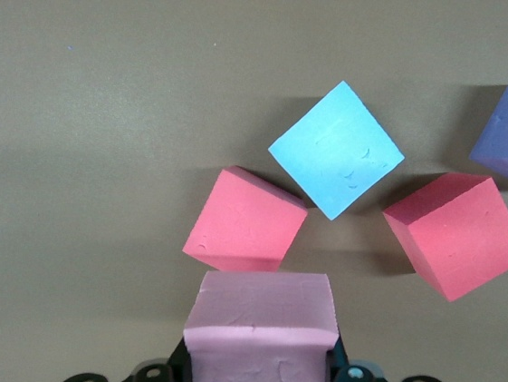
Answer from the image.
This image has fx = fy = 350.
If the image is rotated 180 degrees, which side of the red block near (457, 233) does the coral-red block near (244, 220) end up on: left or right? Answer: right
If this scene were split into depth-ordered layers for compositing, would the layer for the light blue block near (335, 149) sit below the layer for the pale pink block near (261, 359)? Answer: yes
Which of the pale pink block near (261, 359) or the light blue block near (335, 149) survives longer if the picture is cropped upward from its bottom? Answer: the light blue block
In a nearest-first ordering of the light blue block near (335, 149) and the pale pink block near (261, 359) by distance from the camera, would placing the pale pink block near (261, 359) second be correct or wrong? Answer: wrong
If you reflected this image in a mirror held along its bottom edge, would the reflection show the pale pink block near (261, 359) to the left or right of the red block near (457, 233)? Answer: left
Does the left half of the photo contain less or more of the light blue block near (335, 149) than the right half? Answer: less
